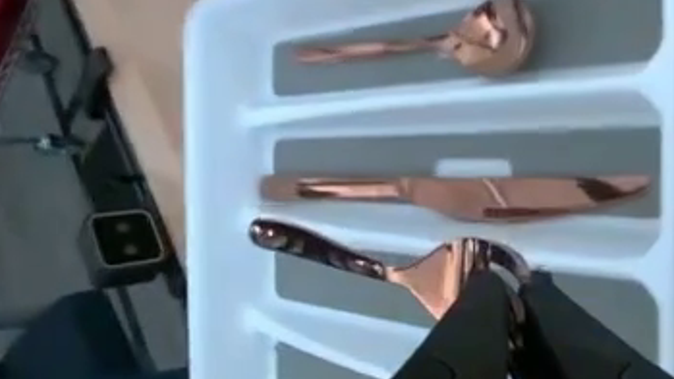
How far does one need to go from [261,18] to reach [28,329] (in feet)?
4.406

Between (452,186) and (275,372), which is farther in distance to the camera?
(275,372)

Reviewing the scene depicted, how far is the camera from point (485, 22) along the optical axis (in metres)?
0.250

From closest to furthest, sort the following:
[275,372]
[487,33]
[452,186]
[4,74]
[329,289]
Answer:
[487,33]
[452,186]
[329,289]
[275,372]
[4,74]

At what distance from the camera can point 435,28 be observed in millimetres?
288

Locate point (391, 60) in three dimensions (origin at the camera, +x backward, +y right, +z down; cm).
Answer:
(-31.2, 2.8, -6.4)

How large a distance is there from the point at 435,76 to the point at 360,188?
72mm

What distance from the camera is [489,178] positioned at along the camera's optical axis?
0.886 feet

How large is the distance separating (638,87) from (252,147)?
23.0 centimetres

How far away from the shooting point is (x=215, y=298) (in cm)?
37.0

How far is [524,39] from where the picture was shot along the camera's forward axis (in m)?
0.236

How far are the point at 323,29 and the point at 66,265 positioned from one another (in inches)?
101.02

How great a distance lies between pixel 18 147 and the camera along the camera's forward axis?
9.743ft

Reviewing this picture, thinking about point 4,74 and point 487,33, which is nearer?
point 487,33

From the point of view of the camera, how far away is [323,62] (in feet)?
1.141

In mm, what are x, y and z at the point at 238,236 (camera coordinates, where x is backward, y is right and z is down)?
(-378, -55, 27)

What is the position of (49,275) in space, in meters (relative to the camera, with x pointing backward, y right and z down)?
(-2.783, -1.149, 0.349)

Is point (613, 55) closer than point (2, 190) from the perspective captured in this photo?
Yes

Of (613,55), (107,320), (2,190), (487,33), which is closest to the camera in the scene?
(613,55)

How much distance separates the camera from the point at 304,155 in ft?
1.190

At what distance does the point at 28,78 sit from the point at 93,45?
2.525 metres

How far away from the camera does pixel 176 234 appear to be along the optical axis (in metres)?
0.470

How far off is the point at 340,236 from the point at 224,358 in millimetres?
103
